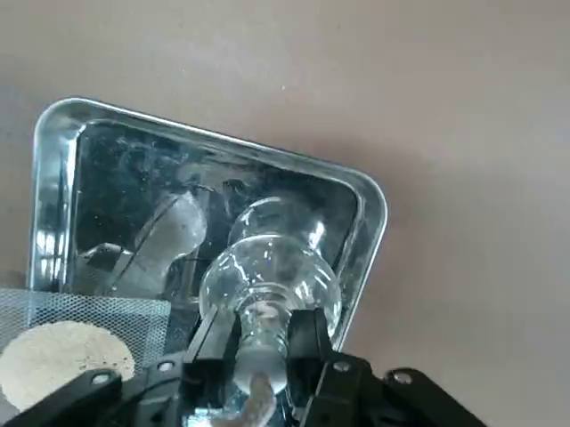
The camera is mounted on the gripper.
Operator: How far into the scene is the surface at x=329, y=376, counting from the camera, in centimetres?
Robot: 9.6cm
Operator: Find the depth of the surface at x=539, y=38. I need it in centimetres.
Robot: 19.3cm
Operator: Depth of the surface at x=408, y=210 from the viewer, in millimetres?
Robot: 222mm
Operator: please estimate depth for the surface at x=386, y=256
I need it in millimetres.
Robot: 231mm
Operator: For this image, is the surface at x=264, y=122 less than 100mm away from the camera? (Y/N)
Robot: N
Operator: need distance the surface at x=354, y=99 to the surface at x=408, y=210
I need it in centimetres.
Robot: 7.8cm
